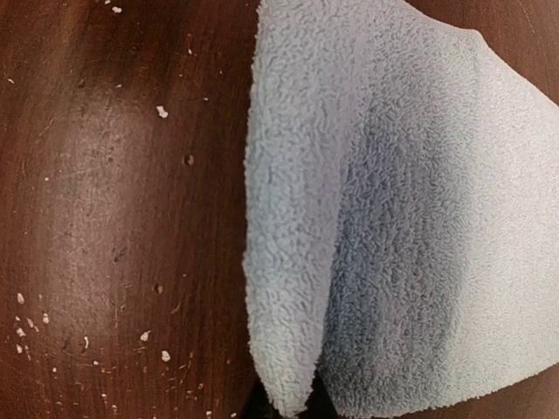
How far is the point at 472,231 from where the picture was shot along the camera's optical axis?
10.7cm

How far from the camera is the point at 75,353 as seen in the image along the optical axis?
81 mm

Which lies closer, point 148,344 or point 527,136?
point 148,344

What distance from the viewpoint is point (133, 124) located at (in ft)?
0.28

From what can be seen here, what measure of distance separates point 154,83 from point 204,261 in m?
0.06

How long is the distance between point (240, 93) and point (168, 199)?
0.138ft

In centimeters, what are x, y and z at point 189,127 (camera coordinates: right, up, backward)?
(-3.1, 2.6, -9.1)

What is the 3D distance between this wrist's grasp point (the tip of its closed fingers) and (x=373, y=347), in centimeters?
3.2

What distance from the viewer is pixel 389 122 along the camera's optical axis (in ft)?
0.32

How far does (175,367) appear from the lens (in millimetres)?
89

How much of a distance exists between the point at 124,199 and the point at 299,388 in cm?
7.7

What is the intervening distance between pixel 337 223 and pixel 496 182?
83mm

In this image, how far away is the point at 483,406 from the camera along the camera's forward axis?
0.12m

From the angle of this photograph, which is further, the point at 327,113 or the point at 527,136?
the point at 527,136

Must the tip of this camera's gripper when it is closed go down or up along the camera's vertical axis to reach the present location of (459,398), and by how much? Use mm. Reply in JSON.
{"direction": "down", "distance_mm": 43}

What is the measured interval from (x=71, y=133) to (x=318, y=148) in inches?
3.32

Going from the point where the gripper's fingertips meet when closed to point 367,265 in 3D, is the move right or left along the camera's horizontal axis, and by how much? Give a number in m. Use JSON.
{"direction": "right", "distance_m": 0.026}

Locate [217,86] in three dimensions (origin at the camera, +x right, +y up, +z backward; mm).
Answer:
(-22, 41, -92)

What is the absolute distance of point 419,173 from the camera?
101 mm

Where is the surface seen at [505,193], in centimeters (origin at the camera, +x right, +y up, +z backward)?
(10.3, 0.7, -11.1)

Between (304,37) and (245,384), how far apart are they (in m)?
0.12

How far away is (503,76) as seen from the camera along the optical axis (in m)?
0.11

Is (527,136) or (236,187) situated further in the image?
(527,136)

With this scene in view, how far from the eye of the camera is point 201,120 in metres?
0.09

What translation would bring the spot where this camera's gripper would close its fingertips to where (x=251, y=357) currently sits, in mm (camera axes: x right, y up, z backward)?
(-13, 2, -2)
